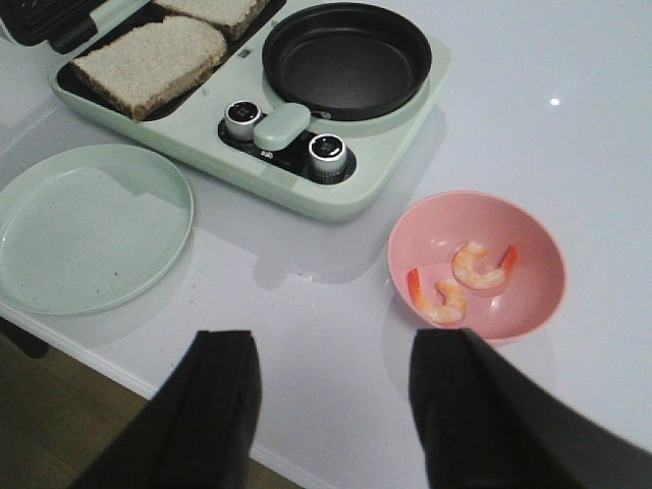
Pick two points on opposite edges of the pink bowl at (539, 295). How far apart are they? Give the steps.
Actual size ~ 13.2 cm
Opposite edges: (389, 241), (564, 288)
Size in pixels = sqrt((564 - 389)**2 + (288 - 241)**2) = 181 px
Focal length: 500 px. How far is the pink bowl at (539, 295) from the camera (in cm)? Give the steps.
Distance = focal length * actual size / size in pixels = 500 * 13.2 / 181 = 36.5 cm
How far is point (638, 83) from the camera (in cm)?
59.0
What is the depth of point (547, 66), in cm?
60.5
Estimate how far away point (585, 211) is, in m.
0.484
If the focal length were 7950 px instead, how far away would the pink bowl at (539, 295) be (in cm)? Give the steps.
Distance = focal length * actual size / size in pixels = 7950 * 13.2 / 181 = 579.8 cm
